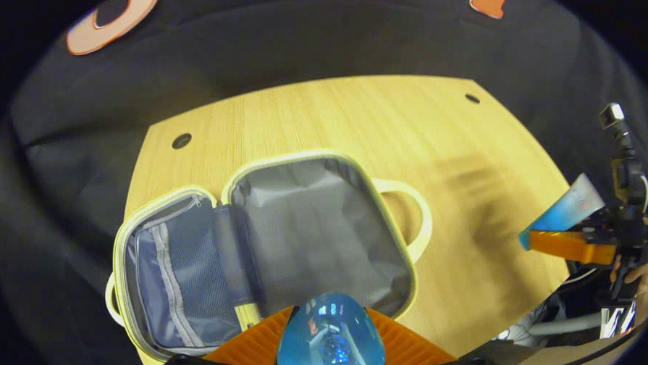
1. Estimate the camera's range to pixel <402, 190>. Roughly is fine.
0.35 meters.
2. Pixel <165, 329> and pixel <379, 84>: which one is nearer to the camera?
Pixel <165, 329>.
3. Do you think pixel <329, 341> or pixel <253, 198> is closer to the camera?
Pixel <329, 341>.
